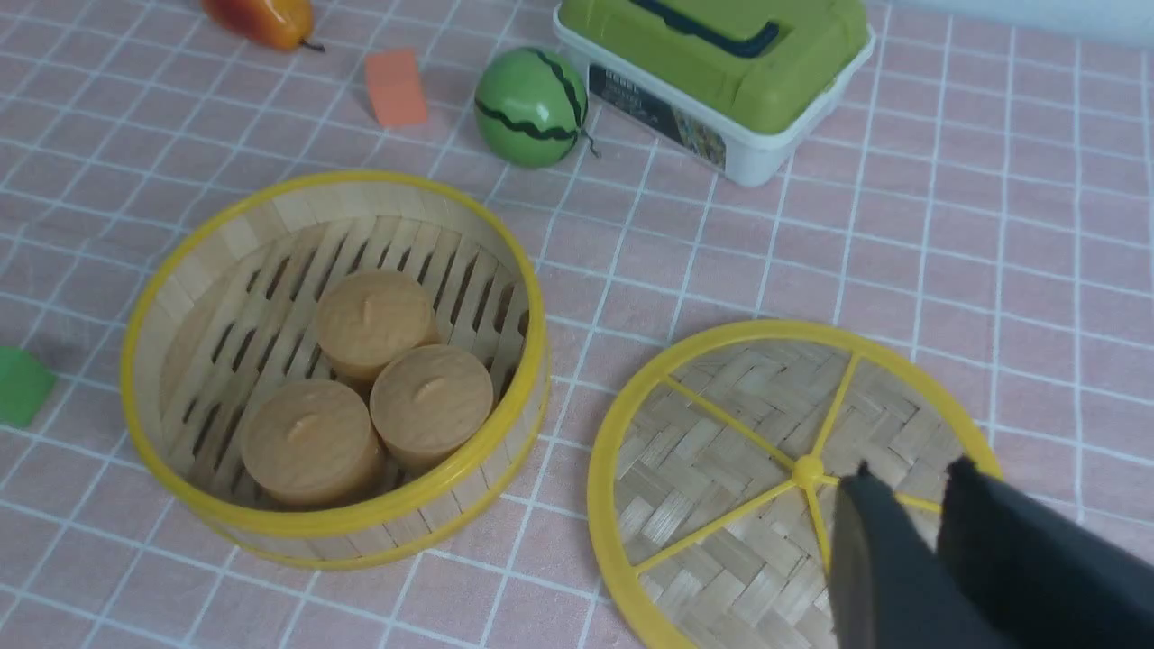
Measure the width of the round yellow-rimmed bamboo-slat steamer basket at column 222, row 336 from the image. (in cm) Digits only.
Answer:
22.2
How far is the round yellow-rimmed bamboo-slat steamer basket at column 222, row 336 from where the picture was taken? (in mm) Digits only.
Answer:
479
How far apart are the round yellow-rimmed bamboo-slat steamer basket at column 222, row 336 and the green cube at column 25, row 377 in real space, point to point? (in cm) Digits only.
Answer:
13.1
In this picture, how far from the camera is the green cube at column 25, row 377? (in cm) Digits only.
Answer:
49.8
